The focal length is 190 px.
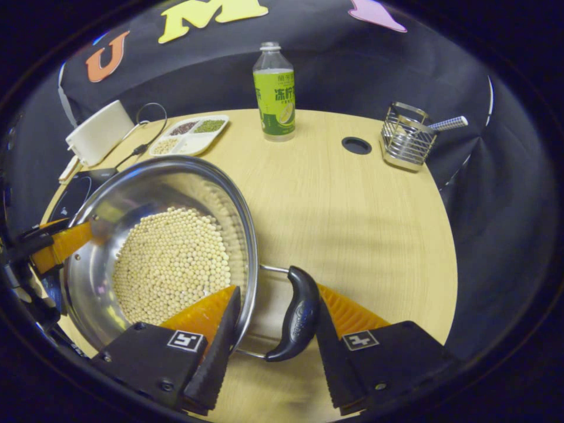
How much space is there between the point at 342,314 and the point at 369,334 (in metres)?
0.030

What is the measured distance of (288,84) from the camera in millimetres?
229

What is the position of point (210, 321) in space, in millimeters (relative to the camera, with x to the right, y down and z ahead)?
(-40, 71, 85)

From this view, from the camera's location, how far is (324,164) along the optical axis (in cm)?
28.7

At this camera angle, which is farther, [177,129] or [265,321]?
[177,129]

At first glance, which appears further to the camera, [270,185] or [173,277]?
[270,185]

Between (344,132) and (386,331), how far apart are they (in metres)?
0.385

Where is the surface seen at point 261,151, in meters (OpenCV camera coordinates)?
(-0.034, -0.119, 0.314)

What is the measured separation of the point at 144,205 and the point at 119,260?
102 millimetres

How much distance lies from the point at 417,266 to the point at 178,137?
0.501 meters

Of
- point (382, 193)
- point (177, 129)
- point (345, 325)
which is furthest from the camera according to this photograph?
point (177, 129)

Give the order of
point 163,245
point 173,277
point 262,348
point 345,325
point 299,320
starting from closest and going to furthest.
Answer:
point 345,325, point 299,320, point 262,348, point 173,277, point 163,245

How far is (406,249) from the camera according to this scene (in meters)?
0.195

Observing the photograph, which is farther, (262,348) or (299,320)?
(262,348)

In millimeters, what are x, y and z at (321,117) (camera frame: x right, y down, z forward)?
(94, -248, 388)

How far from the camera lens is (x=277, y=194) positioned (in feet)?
0.833

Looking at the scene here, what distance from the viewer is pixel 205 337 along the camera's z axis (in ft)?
0.216

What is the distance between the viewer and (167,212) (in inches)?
9.02

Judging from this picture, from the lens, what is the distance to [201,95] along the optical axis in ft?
1.516

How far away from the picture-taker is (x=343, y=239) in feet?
0.687

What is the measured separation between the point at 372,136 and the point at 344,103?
215 mm

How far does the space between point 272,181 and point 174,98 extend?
55.8 centimetres

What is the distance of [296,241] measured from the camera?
21.1 centimetres
